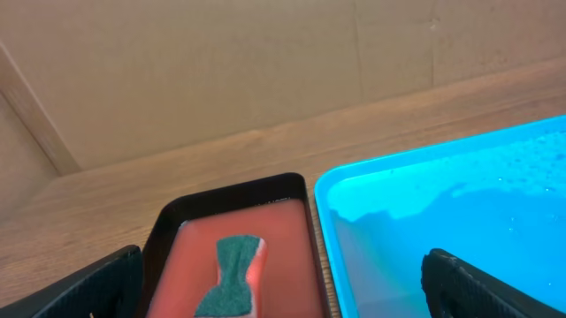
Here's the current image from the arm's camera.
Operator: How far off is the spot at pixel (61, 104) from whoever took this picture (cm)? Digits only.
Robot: 59.8
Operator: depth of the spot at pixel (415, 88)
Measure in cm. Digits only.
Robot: 60.3
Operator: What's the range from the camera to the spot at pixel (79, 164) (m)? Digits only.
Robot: 0.666
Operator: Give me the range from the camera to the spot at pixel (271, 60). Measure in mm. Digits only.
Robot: 567
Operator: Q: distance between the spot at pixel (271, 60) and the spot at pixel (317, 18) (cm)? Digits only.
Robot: 11.6
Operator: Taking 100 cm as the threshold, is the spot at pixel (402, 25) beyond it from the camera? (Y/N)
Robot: N.
